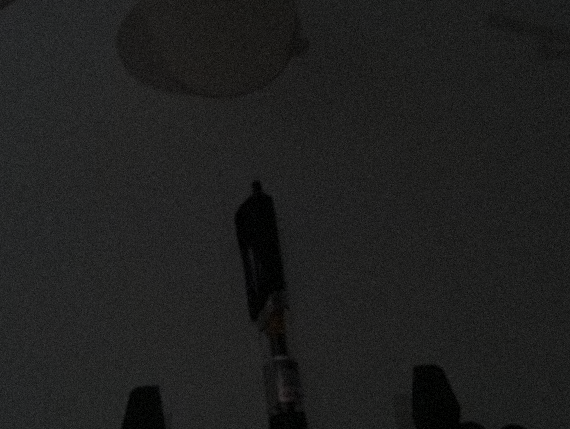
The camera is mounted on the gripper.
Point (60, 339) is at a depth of 215 mm.
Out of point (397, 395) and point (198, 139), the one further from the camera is point (198, 139).
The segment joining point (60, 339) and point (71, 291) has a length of 19 mm.
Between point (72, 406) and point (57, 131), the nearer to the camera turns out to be point (72, 406).
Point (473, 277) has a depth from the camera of 224 mm.
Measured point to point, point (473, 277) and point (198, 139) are 128 mm apart.
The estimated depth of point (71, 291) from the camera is 226 mm.
